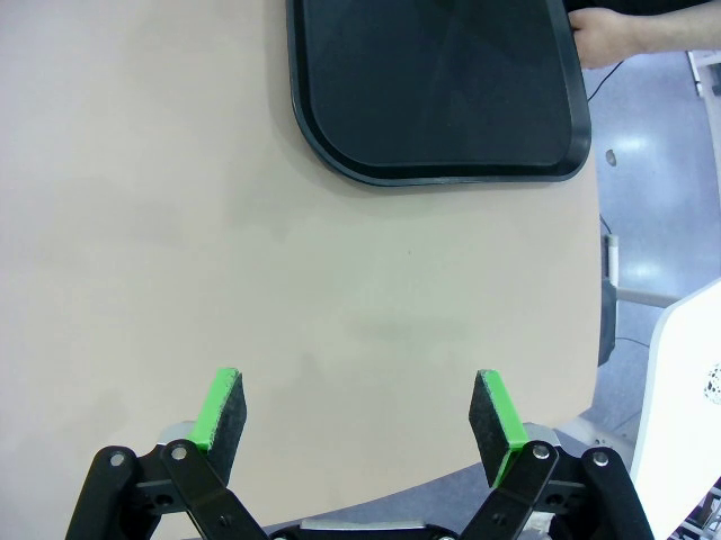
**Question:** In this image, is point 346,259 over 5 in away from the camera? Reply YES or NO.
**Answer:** YES

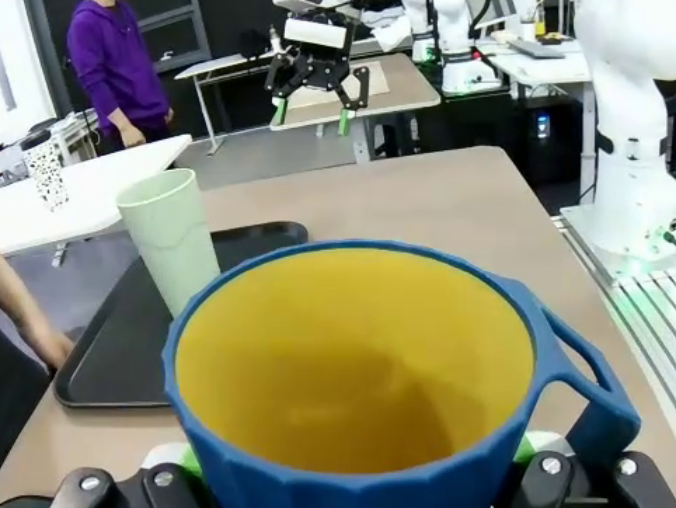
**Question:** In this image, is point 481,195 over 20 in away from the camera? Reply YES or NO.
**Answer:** YES

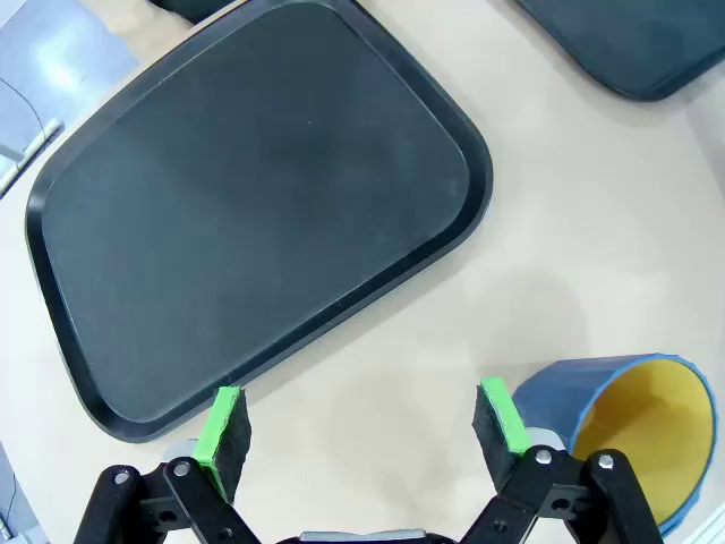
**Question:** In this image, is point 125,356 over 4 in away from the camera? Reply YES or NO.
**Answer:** YES

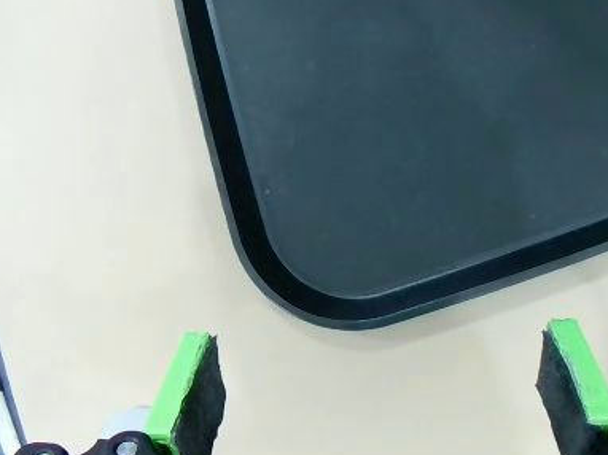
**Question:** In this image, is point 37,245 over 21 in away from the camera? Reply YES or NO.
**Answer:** NO

